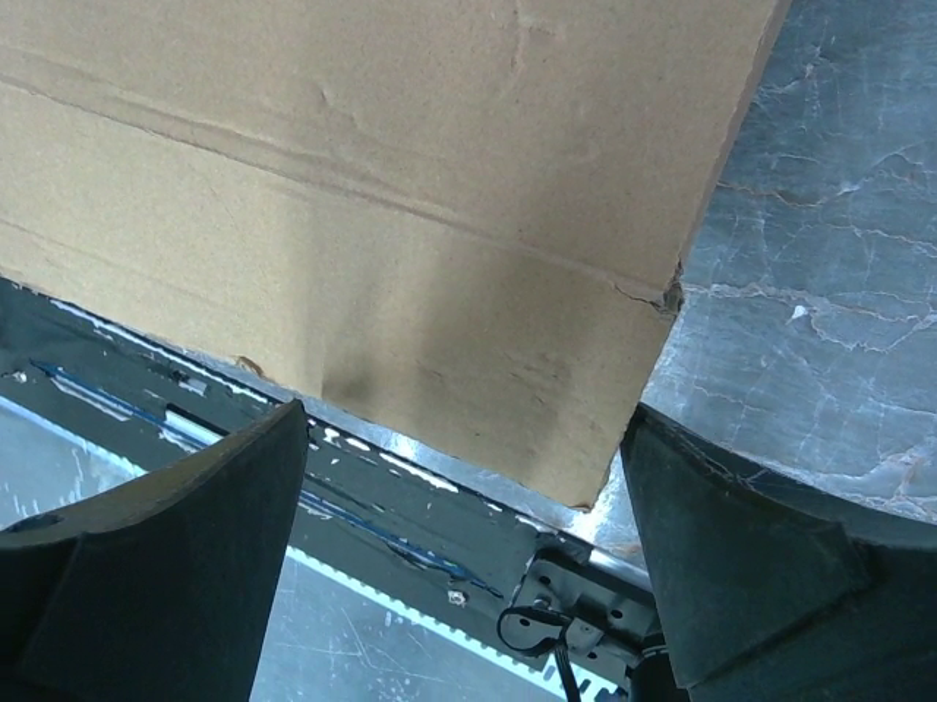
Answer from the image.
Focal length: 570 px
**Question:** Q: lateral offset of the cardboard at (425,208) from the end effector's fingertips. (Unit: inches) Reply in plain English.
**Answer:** 0.3 in to the left to line up with the cardboard at (425,208).

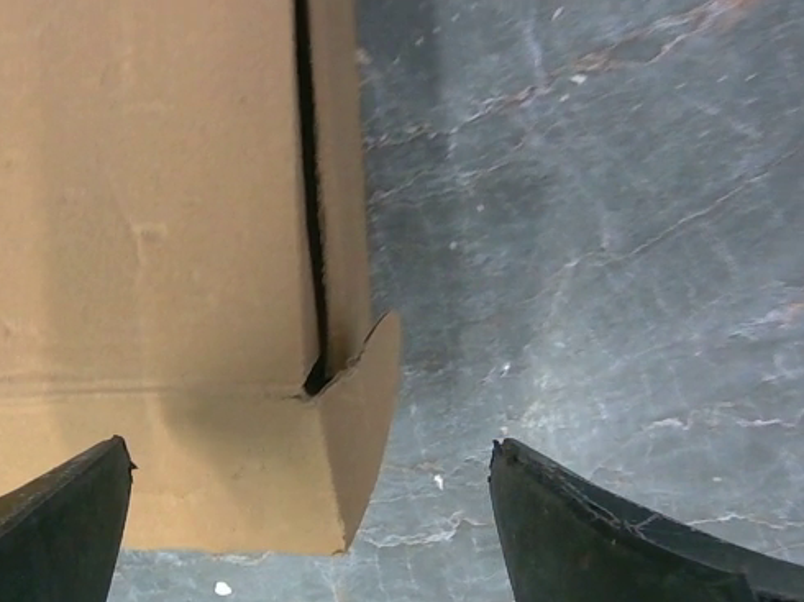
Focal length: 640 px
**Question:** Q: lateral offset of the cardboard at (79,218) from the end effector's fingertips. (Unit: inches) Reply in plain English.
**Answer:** 2.3 in to the left to line up with the cardboard at (79,218).

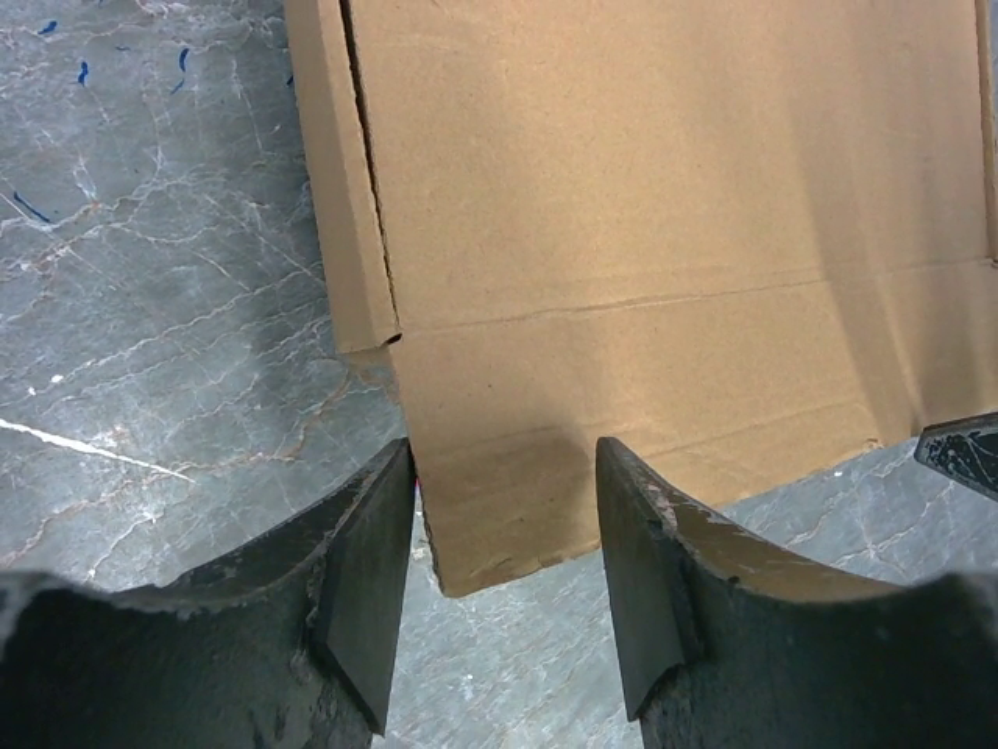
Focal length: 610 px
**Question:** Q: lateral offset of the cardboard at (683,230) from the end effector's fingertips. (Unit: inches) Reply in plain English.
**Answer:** 2.1 in to the right to line up with the cardboard at (683,230).

